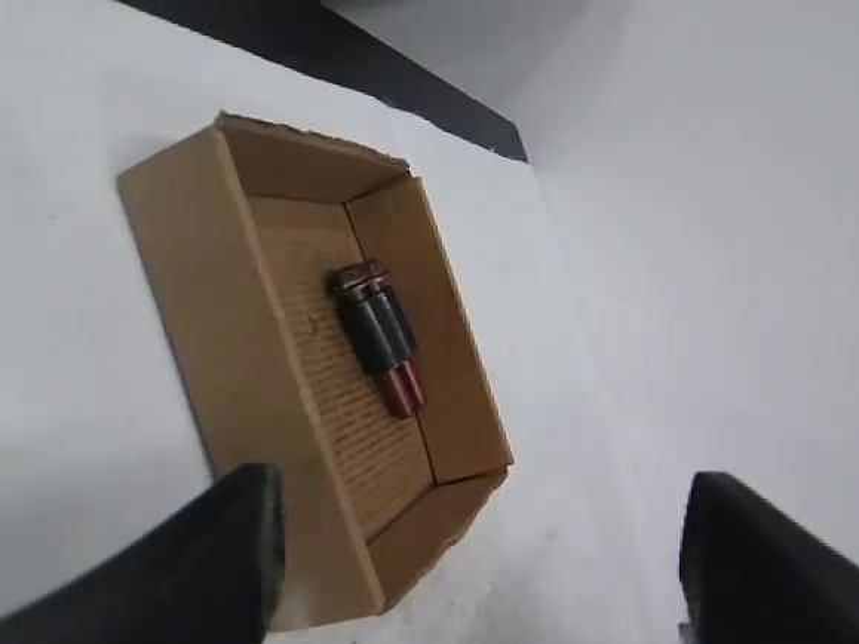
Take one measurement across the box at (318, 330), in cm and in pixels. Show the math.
True size: about 16.3 cm
Endpoints: (247, 117), (407, 592)
Apparent size = sqrt((407 - 247)^2 + (592 - 117)^2) = 501 px
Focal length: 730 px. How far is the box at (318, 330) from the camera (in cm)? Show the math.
Depth = focal length * true size / apparent size = 730 * 16.3 / 501 = 23.8 cm
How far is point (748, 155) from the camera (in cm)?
74.9
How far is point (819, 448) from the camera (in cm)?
75.5
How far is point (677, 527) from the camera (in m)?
0.806
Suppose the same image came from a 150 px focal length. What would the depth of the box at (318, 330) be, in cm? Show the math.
Depth = focal length * true size / apparent size = 150 * 16.3 / 501 = 4.9 cm
